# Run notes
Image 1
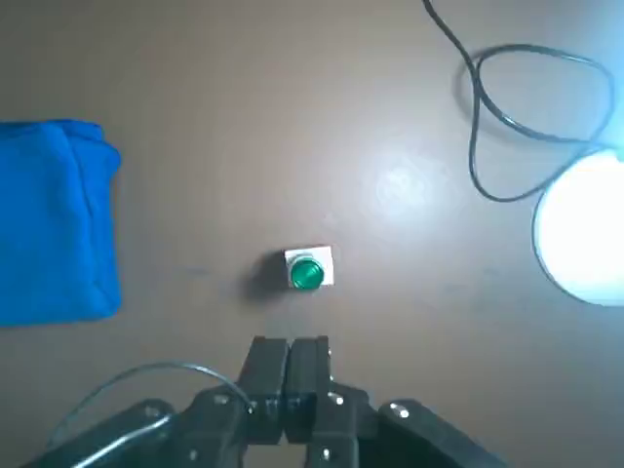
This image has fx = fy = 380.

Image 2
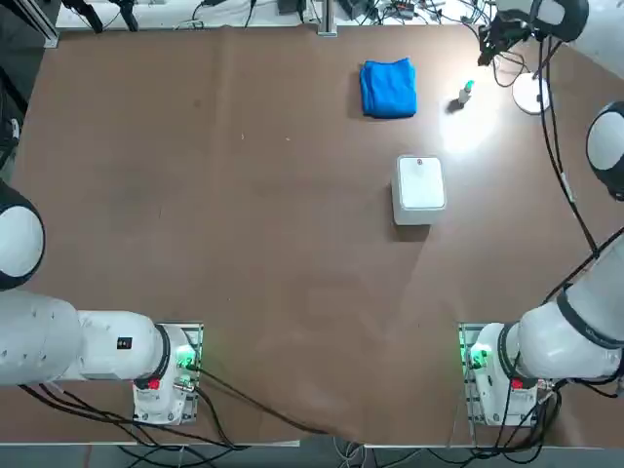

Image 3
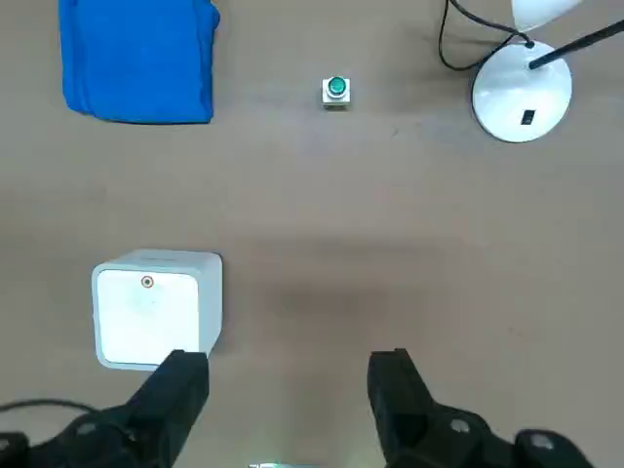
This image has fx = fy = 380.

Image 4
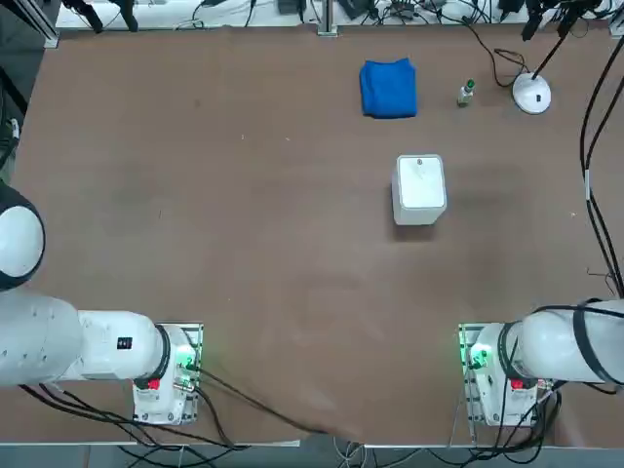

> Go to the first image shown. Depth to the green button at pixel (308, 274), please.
~268 mm.
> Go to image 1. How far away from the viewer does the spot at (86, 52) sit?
~331 mm.
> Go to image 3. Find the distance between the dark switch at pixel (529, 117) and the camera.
~540 mm.
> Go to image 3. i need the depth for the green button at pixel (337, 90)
~476 mm.
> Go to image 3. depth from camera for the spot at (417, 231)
~592 mm.
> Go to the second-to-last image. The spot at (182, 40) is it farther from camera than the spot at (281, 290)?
Nope.
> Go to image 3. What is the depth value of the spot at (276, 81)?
~549 mm.
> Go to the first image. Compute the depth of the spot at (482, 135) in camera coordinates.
~330 mm.
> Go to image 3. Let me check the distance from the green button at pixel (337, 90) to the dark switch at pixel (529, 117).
~289 mm.
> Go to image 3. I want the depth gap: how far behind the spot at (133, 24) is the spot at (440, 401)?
~145 mm.
